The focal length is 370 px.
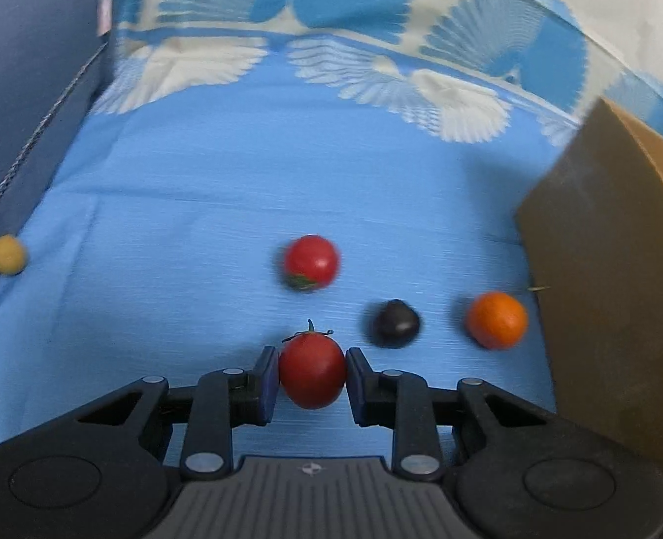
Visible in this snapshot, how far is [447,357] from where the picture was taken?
0.702ft

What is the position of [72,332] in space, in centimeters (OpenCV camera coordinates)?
(-14.5, 3.6, 16.7)

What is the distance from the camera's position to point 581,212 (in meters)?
0.21

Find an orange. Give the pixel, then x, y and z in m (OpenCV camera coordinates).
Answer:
(497, 320), at (0.101, 0.031, 0.206)

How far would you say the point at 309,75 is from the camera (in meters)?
0.34

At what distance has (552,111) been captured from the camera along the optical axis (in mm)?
433

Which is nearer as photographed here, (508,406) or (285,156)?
(508,406)

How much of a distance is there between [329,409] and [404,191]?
6.74 inches

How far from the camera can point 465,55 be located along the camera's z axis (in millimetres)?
379

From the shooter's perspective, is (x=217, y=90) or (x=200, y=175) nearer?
(x=200, y=175)

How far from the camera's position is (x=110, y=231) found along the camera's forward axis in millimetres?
204

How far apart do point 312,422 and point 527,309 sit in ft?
0.58

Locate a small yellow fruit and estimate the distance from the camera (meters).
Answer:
(8, 254), 0.165 meters

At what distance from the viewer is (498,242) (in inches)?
10.74

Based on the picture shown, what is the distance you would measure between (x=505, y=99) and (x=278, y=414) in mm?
444

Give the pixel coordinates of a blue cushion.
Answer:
(4,86)

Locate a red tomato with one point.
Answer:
(312, 371)

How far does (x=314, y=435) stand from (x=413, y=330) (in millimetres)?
77

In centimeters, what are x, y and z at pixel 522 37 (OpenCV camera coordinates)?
(25.0, -29.6, 35.5)

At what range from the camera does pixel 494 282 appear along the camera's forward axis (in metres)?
0.25

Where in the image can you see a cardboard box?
[620,307]

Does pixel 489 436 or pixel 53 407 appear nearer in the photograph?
pixel 489 436
